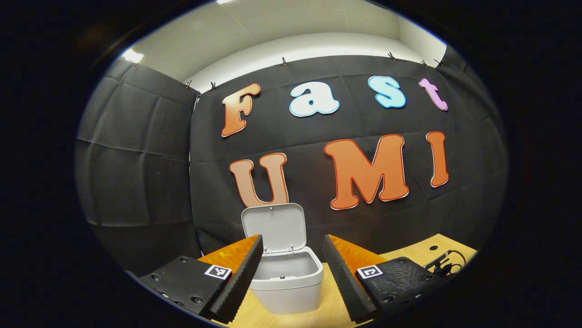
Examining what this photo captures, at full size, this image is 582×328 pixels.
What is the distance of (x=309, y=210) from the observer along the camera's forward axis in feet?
1.998

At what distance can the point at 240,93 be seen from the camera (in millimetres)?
815

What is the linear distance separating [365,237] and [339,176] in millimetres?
369

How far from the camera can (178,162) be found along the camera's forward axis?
706mm

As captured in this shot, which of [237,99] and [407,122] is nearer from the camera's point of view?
[407,122]

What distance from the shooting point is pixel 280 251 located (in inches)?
17.77

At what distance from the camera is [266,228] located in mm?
452

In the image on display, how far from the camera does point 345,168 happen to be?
57.8cm

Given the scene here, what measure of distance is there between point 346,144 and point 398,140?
0.851 feet

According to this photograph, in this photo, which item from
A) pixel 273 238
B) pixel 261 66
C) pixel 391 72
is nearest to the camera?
pixel 273 238

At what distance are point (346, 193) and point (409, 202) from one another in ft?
1.053

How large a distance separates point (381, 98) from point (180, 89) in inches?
52.77

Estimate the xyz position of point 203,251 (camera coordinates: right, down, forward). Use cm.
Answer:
(-56.0, 63.3, 65.4)

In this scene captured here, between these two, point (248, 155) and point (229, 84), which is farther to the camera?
point (229, 84)

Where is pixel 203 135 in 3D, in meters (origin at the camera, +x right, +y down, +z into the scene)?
(-0.576, -0.222, 0.825)

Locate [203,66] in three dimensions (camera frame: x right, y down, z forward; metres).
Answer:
(-1.681, -2.179, 1.830)

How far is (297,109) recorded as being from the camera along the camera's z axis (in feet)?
2.239

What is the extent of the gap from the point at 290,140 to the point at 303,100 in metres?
0.257

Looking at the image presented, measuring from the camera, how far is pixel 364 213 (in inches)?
21.90

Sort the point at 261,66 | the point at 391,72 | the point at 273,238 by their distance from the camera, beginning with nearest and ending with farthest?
the point at 273,238 → the point at 391,72 → the point at 261,66

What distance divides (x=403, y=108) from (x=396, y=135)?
197mm

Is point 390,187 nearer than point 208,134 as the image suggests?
Yes

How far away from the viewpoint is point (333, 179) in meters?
0.595
